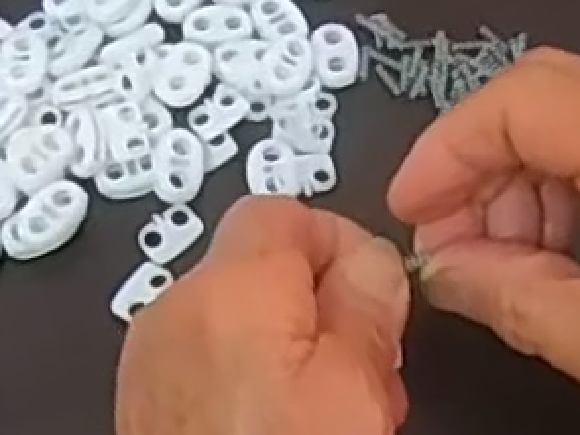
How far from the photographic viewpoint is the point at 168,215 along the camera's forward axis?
338mm

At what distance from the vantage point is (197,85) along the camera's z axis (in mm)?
352

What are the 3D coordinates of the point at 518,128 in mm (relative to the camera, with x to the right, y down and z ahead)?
(48, -19, 246)

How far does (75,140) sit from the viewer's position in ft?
1.117

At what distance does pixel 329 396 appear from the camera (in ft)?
0.750

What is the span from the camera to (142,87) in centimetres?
35.0

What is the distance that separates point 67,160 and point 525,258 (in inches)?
5.63

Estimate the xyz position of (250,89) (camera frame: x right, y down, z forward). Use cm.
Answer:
(-1.2, -4.0, 35.6)

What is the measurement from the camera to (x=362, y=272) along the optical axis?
0.277m

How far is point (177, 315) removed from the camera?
23.8 cm

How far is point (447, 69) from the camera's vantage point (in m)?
0.361

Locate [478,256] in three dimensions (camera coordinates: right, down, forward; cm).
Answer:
(4.4, 0.9, 27.2)

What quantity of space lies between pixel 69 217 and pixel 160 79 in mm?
53

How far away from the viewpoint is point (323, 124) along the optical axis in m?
0.352

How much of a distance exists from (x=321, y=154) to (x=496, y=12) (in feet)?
0.264

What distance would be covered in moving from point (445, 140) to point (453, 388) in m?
0.107
